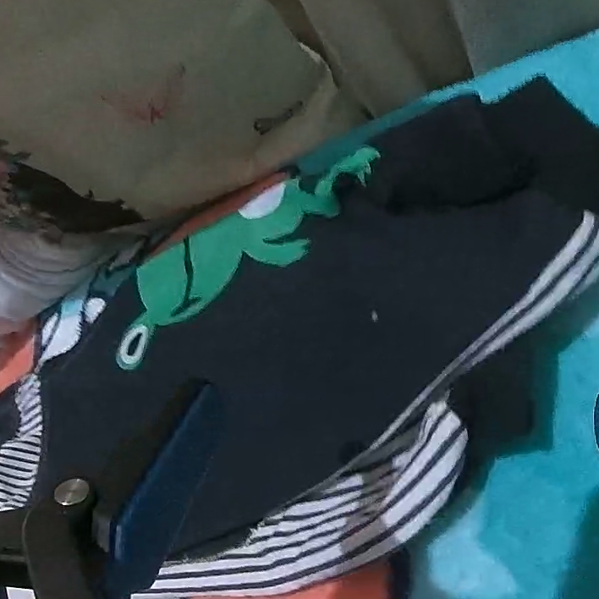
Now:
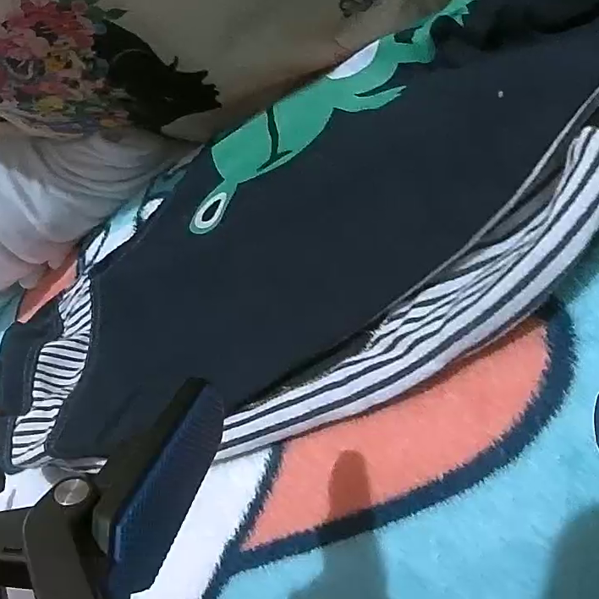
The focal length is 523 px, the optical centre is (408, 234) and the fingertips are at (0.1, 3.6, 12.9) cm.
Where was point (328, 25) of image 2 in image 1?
[243, 146]
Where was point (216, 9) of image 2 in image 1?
[117, 148]
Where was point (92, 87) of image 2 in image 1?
[18, 209]
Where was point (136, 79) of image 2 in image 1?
[57, 205]
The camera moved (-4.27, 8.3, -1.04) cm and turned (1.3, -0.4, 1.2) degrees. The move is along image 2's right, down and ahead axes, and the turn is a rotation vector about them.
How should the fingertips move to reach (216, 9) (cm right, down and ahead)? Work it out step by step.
Match in image 1: (117, 148)
Lens distortion: too large to triangulate
Depth by eye ≈ 24.2 cm
Right of the camera ≈ -10.1 cm
Down from the camera ≈ -11.8 cm
From the fingertips = (right, down, depth) - fingertips = (-10.1, -11.8, 24.2) - (0.1, 3.6, 12.9) = (-10.2, -15.4, 11.3) cm
Between the fingers? no
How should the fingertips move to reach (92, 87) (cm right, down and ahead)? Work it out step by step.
Match in image 1: (18, 209)
Lens distortion: too large to triangulate
Depth by eye ≈ 25.9 cm
Right of the camera ≈ -18.7 cm
Down from the camera ≈ -8.7 cm
From the fingertips = (right, down, depth) - fingertips = (-18.7, -8.7, 25.9) - (0.1, 3.6, 12.9) = (-18.8, -12.3, 13.0) cm
Between the fingers? no
